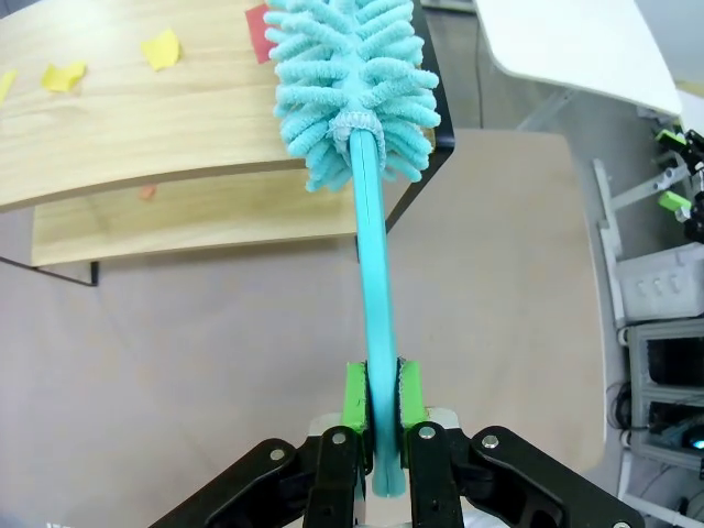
1. Quick one: depth of the surface at [376, 446]?
12.9 centimeters
2. Quick one: depth of the surface at [17, 241]?
48.6 centimeters
3. Quick one: depth of the surface at [102, 328]?
49.3 centimeters
4. Quick one: depth of the surface at [538, 256]?
59.5 centimeters
